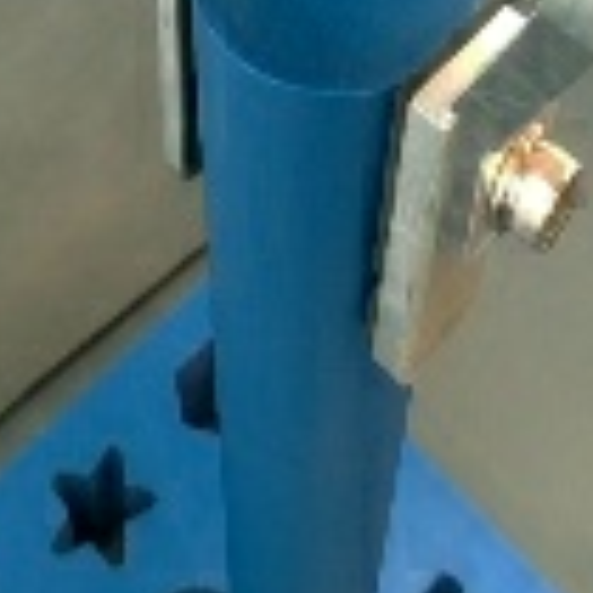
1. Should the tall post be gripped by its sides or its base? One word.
Sides
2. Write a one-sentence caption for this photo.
A blue cylinder stands upright near a metal bracket, above a blue surface with star-shaped holes.
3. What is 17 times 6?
It is 102
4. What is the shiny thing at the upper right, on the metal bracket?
A metal bolt or screw
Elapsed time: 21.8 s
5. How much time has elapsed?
21.8 seconds
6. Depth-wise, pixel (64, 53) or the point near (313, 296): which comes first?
the point near (313, 296)
